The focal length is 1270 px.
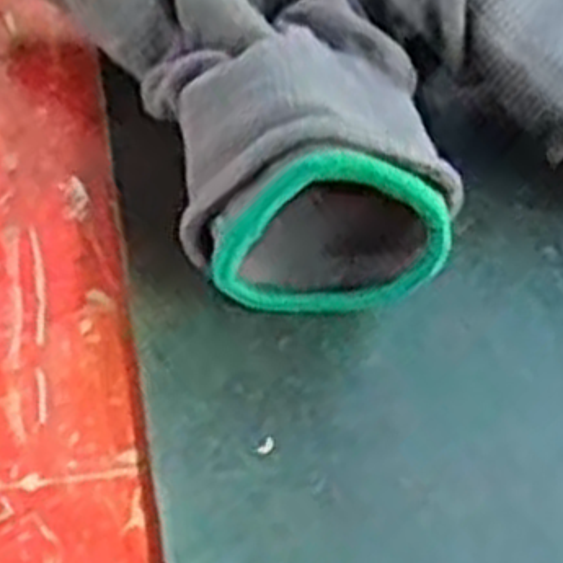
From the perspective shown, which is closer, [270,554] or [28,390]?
[270,554]

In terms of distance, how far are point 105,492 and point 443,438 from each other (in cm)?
8.4

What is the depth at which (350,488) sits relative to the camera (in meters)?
0.302

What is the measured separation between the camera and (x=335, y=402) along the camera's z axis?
0.319m

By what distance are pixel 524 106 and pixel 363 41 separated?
4.8cm

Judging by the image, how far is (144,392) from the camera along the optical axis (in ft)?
1.045

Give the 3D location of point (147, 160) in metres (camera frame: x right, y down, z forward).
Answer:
(-0.039, -0.035, 0.372)

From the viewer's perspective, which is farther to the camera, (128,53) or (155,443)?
(128,53)

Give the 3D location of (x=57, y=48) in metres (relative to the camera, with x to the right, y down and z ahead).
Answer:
(-0.071, -0.074, 0.412)

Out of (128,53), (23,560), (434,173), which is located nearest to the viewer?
(23,560)

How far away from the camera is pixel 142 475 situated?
0.303m

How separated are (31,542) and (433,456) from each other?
9.9 centimetres

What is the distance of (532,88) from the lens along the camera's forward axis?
349 mm

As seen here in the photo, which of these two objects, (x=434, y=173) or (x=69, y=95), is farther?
(x=69, y=95)

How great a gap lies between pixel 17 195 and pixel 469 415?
0.143 meters

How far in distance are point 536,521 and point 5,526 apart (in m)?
0.126

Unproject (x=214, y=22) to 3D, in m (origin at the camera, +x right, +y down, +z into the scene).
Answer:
(-0.019, -0.071, 0.361)

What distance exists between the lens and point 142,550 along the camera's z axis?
289 mm

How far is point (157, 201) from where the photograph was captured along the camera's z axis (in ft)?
1.186

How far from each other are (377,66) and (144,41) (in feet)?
0.234

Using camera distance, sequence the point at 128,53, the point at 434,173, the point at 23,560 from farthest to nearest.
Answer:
1. the point at 128,53
2. the point at 434,173
3. the point at 23,560

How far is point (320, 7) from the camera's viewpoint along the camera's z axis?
0.360 meters

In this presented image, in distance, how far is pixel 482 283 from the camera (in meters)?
0.348
